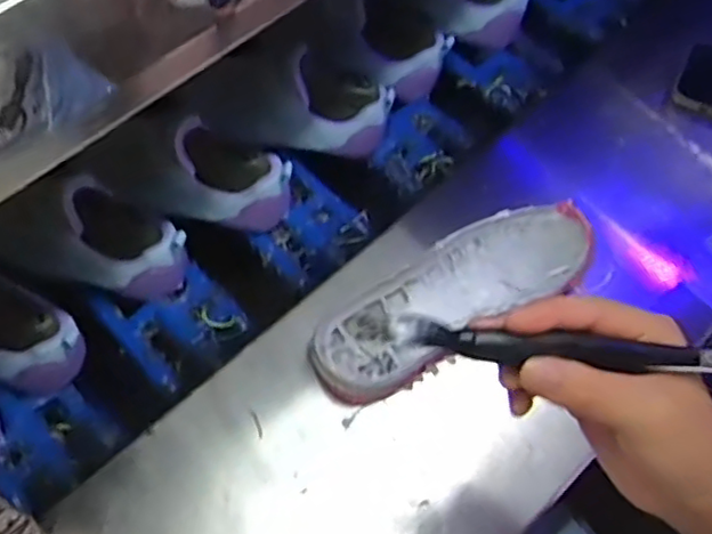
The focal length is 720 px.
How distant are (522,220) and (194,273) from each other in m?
0.290

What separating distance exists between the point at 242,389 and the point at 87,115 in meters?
0.394

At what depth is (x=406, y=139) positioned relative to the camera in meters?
0.714

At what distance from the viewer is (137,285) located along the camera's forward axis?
1.963ft

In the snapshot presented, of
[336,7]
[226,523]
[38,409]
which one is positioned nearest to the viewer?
[226,523]

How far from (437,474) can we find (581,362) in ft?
0.812

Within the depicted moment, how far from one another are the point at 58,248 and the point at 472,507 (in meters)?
0.391

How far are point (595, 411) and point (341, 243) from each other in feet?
1.233

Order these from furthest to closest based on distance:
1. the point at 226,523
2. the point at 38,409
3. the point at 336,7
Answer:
the point at 336,7 → the point at 38,409 → the point at 226,523

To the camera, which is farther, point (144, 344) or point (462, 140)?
point (462, 140)

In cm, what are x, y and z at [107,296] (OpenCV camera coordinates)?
(-21.4, 2.5, 62.6)

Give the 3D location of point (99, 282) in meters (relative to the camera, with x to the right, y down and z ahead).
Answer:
(-0.215, 0.013, 0.608)

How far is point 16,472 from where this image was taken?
561mm

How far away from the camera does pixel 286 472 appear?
529 mm

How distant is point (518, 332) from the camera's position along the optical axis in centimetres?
30.5

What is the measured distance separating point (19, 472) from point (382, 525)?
284 millimetres

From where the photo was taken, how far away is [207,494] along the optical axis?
52.4 centimetres

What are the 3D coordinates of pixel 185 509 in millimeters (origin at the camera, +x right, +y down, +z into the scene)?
(-122, 174, 520)

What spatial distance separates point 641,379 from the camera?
1.024ft

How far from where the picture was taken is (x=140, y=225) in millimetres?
594

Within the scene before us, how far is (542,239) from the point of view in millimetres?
606

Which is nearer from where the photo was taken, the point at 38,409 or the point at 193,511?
the point at 193,511
